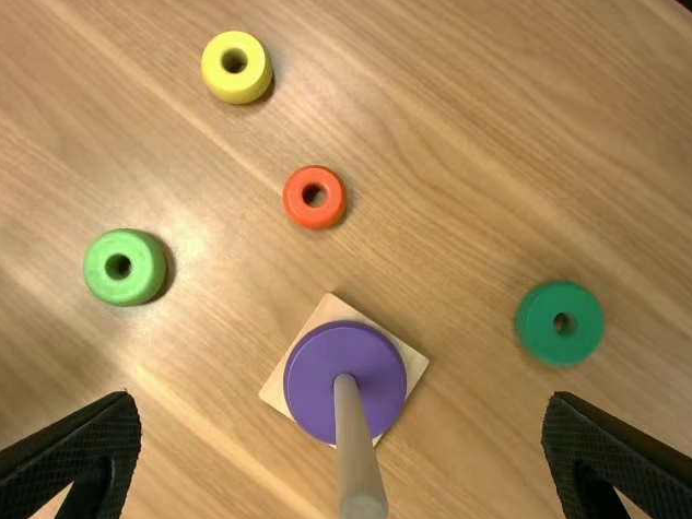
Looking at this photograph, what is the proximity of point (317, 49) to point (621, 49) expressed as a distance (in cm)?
22.5

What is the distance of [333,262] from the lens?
30.3 centimetres

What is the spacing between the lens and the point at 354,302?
302 mm

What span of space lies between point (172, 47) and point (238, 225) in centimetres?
14.0

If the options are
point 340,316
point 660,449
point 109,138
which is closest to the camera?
point 660,449

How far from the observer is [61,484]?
0.070 metres

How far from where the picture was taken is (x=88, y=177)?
300mm

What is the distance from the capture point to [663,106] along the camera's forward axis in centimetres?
31.3

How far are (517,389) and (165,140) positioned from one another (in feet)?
1.016

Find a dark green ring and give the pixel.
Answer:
(560, 322)

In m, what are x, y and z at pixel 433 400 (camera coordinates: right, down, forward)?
(0.062, 0.100, 0.301)

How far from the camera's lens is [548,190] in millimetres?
309

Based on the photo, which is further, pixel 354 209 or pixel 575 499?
pixel 354 209

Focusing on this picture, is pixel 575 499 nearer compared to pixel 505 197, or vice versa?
pixel 575 499

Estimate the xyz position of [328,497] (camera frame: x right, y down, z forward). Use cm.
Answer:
(-1.2, 16.8, 29.6)

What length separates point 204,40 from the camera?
1.005 ft

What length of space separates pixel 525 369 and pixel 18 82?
421 millimetres

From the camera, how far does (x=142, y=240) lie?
0.923ft

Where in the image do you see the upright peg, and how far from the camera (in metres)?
(358,445), 0.151 metres
